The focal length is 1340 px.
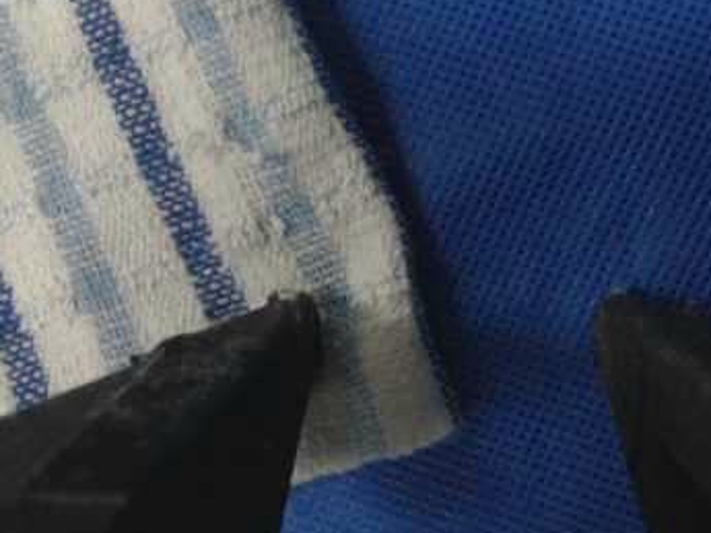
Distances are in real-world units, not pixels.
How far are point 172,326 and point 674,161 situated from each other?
62 millimetres

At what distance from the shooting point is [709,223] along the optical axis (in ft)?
0.49

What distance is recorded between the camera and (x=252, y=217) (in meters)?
0.16

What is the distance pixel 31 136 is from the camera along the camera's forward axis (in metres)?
0.16

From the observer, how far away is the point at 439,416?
155mm

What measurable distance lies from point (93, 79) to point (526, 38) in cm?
5.1

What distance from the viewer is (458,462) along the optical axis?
0.519 feet

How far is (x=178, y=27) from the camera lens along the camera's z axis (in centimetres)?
15.7

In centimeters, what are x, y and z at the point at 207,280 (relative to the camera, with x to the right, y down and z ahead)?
(-1.7, 0.2, 15.8)

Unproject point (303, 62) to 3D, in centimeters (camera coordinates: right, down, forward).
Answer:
(-0.6, -2.3, 15.4)

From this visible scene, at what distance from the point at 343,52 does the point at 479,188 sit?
2.3cm

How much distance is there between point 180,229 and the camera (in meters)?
0.16

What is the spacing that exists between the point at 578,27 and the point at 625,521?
5.7 centimetres

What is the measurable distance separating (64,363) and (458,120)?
0.06 meters

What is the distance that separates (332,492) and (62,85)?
0.191 feet

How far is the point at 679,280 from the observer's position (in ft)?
0.51

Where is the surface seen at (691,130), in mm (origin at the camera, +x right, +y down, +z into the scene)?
(38, -15, 149)

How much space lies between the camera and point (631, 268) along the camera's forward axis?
0.15 meters
